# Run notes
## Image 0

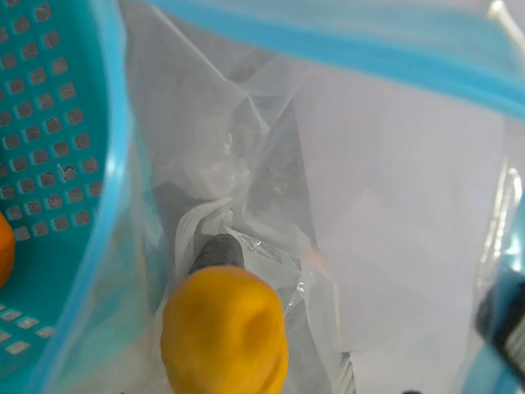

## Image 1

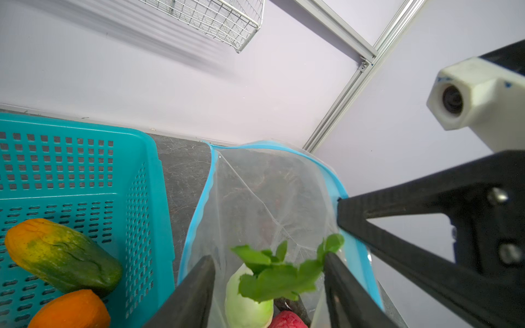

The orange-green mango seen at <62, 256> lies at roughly 19.1 cm from the camera.
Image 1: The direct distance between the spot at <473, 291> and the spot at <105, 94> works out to 56.0 cm.
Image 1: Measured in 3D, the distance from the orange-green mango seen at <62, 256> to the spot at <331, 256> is 26.9 cm.
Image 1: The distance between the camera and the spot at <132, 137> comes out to 28.0 cm.
